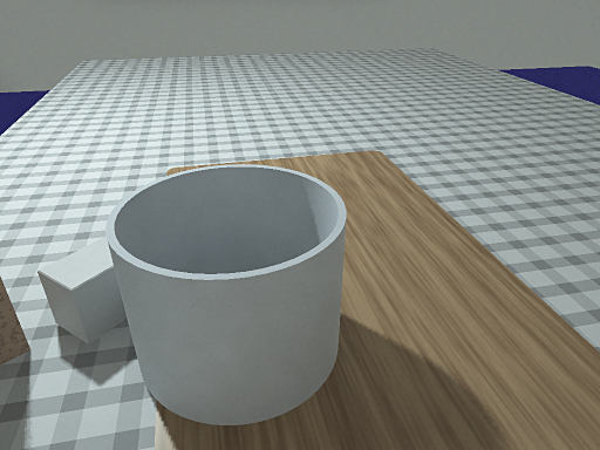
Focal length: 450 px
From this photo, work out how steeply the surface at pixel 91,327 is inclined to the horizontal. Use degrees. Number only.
90
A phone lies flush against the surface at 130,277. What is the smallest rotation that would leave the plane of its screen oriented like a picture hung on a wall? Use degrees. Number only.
0
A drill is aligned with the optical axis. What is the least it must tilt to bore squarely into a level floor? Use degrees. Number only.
60
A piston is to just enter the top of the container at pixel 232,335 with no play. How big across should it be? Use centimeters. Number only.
12
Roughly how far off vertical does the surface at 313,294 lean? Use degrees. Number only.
0
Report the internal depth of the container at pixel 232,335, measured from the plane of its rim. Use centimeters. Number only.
9
